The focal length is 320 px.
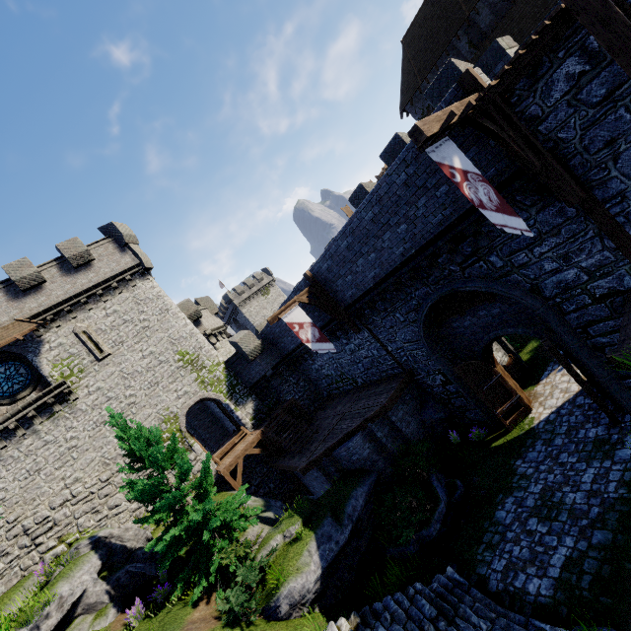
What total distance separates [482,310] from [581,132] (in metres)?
6.56

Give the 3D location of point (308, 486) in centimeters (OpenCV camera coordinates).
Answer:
(-45, 1034, 1906)

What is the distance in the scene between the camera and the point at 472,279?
10.7 meters

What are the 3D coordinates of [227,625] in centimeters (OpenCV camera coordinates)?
(-268, 941, 958)

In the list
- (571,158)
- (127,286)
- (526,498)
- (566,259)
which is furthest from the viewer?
(127,286)

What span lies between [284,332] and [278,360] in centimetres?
297

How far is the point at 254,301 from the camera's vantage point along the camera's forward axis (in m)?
61.2

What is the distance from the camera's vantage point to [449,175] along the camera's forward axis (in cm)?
620

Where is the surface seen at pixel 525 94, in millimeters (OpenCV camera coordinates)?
(4882, -5158, 7352)

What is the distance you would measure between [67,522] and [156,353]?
9.71 metres

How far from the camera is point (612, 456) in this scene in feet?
30.4

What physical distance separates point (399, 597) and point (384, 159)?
629 inches

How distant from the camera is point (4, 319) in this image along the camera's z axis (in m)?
18.3

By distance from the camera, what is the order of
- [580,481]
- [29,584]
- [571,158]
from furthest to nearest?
[29,584]
[580,481]
[571,158]

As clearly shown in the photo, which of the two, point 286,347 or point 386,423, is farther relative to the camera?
point 286,347

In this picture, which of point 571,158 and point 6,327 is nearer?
point 571,158

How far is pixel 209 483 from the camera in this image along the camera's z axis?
1386 centimetres

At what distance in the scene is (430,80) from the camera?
104ft

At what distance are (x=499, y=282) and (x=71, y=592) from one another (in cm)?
1859

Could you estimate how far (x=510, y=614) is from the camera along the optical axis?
24.0 ft

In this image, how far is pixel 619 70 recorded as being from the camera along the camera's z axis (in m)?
6.27

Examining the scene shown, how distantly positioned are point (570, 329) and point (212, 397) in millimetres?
19738
